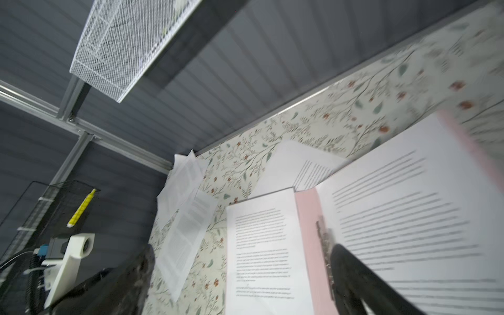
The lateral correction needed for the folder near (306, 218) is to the right.
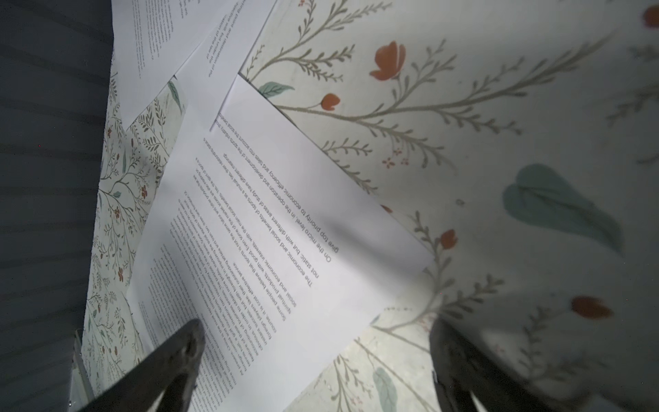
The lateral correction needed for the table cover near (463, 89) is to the right.
